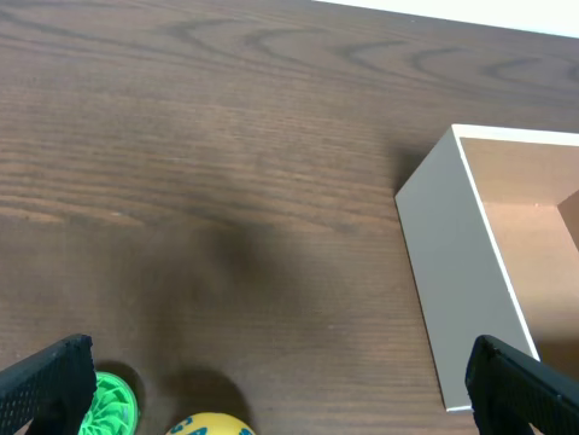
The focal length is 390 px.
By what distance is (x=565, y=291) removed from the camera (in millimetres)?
359

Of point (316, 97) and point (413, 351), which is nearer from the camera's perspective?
point (413, 351)

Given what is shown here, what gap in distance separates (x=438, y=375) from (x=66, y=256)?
0.969 ft

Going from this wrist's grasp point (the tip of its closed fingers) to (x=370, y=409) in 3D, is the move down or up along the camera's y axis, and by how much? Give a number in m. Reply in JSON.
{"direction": "down", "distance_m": 0.102}

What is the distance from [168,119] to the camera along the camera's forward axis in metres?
0.37

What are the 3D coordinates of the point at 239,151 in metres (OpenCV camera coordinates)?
(-0.047, -0.062, 0.368)

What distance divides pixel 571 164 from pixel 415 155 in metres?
0.13

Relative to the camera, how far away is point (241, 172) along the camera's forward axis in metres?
0.36

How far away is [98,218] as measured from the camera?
308mm

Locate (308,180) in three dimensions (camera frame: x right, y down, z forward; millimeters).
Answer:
(17, -34, 367)

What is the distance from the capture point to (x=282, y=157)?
0.38m

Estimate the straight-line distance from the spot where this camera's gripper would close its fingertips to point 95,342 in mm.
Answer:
218

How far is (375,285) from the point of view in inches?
12.89

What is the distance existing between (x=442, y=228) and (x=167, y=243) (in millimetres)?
214

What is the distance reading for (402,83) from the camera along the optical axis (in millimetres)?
464

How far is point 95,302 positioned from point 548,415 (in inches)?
10.92

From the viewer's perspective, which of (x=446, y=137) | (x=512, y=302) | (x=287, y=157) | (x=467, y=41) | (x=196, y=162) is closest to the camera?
(x=512, y=302)

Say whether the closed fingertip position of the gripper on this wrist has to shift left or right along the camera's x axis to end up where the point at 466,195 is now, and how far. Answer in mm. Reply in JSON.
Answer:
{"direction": "right", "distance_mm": 126}

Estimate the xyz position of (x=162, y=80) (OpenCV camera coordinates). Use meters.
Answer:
(-0.130, -0.139, 0.394)

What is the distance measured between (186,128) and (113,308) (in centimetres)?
17.9

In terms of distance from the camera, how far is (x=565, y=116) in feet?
1.62

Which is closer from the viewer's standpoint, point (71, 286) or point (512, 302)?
point (512, 302)

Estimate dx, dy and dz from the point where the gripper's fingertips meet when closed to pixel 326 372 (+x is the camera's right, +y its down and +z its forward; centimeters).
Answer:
(3.1, 7.9, 19.0)

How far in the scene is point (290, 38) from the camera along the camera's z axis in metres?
0.47

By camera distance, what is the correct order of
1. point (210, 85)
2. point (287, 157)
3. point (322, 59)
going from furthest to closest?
point (322, 59) > point (210, 85) > point (287, 157)

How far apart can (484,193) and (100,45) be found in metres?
0.41

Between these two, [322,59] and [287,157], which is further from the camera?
[322,59]
